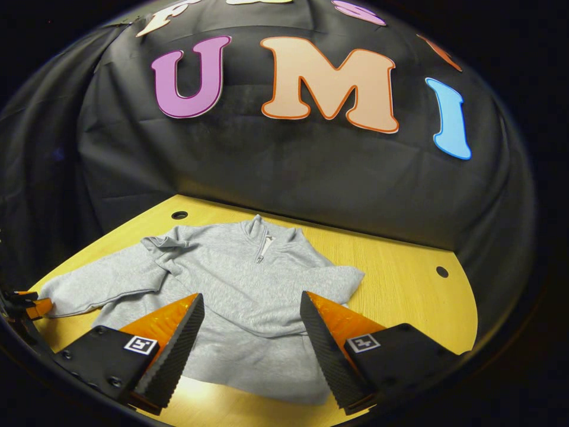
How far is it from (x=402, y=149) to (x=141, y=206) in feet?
3.02

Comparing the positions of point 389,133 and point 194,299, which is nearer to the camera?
point 194,299

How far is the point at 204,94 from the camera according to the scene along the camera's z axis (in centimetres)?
39.3

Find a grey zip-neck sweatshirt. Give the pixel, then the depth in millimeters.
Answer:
(236, 267), 356 millimeters

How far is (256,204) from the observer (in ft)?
1.93

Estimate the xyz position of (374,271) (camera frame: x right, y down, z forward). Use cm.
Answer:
(22.4, 15.5, 40.3)

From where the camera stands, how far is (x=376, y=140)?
426mm

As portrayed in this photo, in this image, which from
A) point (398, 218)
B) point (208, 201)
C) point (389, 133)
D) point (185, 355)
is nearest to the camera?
point (185, 355)

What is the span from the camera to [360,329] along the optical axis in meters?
0.09

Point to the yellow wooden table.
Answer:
[407, 296]

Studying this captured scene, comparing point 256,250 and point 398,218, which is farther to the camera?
point 398,218

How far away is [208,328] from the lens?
22.1 centimetres

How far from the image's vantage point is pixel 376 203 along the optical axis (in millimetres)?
501

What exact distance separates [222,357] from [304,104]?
0.60m

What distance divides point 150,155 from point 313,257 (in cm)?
61.7

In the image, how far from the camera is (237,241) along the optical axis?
0.45 m

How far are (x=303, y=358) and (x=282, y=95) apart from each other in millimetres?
616

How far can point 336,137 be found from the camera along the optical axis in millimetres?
446

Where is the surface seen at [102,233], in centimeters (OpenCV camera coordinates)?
(-83.4, 10.4, 56.8)
